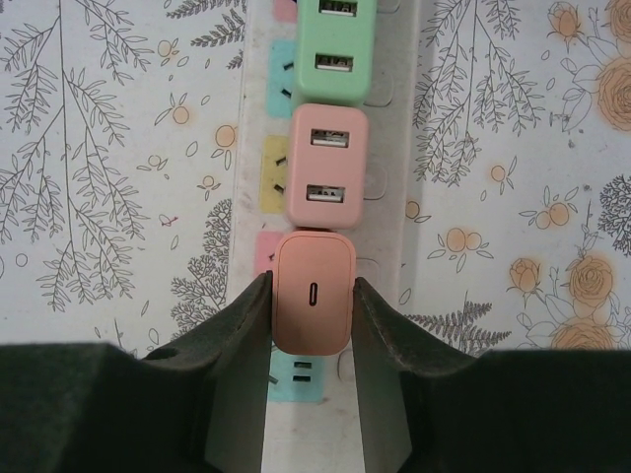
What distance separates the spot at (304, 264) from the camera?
Close to 132 mm.

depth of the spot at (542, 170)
That's 212 mm.

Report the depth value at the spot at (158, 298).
Looks like 197 mm.

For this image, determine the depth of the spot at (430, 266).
I'd say 209 mm.

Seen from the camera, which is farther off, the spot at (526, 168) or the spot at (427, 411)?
That would be the spot at (526, 168).

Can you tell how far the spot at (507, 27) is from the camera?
208 mm from the camera.

